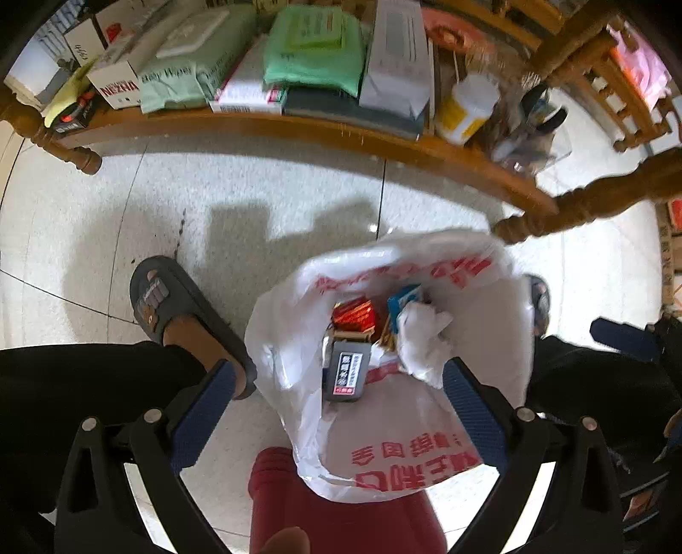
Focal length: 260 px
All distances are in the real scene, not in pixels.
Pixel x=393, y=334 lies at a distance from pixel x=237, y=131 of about 13 inches.
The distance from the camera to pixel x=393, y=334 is 13 inches.
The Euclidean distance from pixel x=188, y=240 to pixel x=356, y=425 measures 15 inches.
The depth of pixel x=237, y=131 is 10 inches.
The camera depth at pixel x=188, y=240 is 15 inches.
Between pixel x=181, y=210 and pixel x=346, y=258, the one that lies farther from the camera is pixel x=181, y=210.
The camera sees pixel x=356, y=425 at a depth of 11 inches.
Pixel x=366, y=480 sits 8 inches from the camera.
